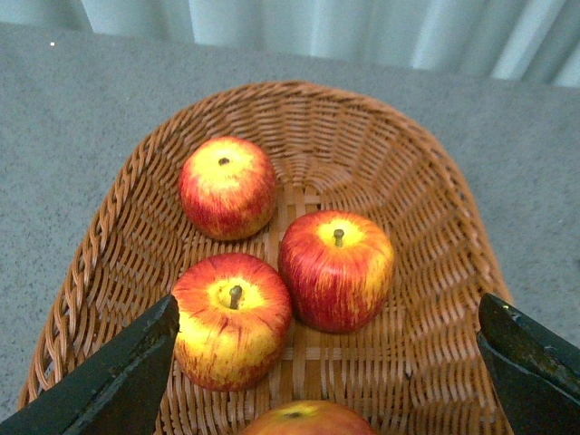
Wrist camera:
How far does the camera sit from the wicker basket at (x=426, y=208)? That's 26.6 centimeters.
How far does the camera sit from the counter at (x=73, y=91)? That's 43.0 centimeters.
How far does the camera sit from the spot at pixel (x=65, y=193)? That's 32.6 centimeters.
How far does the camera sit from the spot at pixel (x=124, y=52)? That's 49.3 centimeters.
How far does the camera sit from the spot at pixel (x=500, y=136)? That's 39.8 centimeters.
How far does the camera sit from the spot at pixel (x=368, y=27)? That's 47.0 centimeters.
